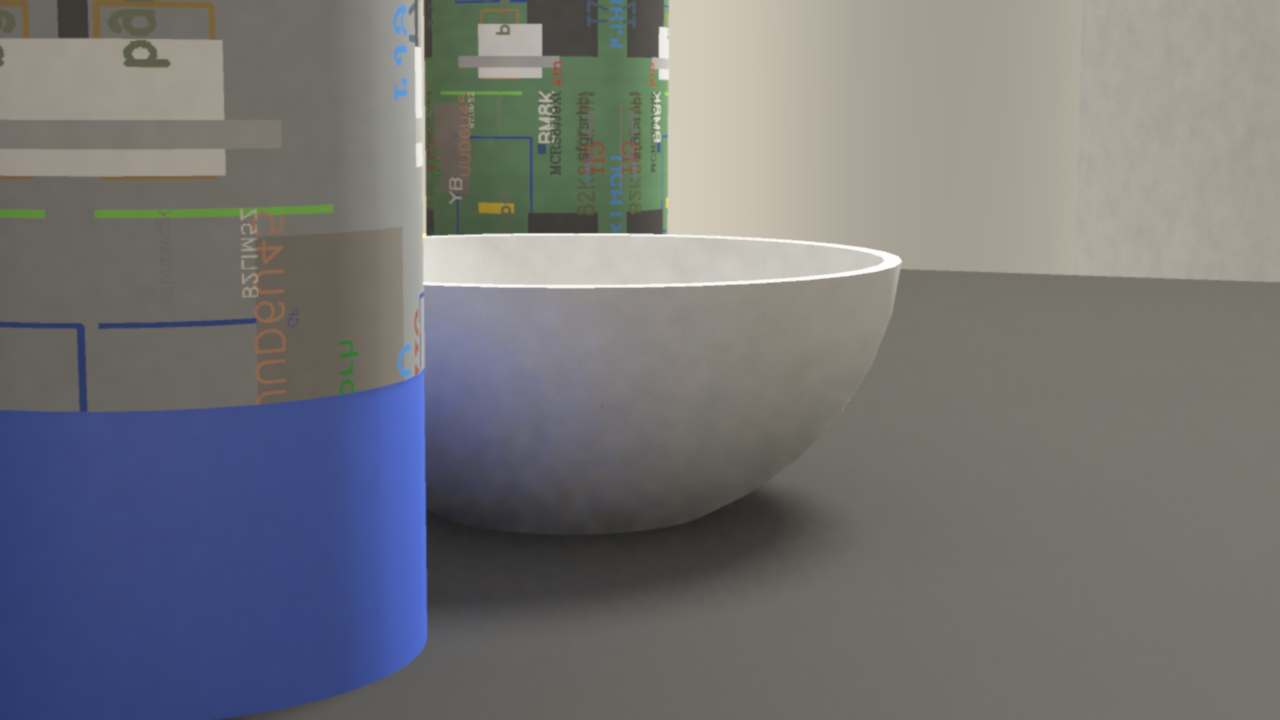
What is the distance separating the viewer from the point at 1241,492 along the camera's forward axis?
39.7 cm

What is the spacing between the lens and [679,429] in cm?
33.1

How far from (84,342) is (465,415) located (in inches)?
3.77

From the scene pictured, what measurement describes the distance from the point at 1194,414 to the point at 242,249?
0.31m

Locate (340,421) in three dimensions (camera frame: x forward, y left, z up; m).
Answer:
(0.257, 0.039, -0.008)

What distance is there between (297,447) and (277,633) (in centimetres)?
2.4

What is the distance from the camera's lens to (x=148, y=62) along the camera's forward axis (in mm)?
237

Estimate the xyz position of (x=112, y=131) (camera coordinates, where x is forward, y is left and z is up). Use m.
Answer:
(0.238, 0.064, 0.028)

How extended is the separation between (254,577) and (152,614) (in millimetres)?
13

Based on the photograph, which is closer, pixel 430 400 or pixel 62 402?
pixel 62 402

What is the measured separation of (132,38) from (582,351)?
10.4 cm

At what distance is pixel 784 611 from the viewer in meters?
0.30

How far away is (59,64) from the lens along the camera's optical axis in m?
0.24

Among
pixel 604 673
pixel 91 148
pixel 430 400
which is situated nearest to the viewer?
pixel 91 148

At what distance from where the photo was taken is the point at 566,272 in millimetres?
436

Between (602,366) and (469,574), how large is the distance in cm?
4.1

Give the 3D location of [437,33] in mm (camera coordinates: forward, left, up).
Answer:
(471, 48, 78)

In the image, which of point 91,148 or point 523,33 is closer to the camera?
point 91,148

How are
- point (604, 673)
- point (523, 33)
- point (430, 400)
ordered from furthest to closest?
point (523, 33), point (430, 400), point (604, 673)

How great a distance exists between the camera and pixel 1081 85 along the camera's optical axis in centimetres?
556.4

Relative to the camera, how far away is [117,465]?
9.58 inches

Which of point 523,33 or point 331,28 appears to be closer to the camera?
point 331,28

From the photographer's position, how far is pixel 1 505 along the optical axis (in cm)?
24.5
